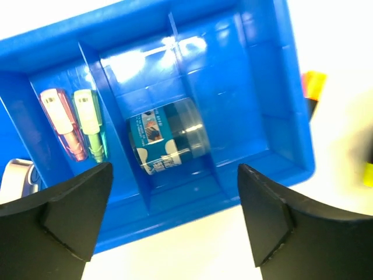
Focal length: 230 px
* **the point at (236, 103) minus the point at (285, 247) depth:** 0.199 m.
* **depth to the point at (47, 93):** 0.237 m.
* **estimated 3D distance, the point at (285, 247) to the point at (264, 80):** 0.202 m.
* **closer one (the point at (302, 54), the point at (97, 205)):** The point at (97, 205).
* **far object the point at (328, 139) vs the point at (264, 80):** The point at (328, 139).
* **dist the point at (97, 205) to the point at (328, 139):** 0.307 m.
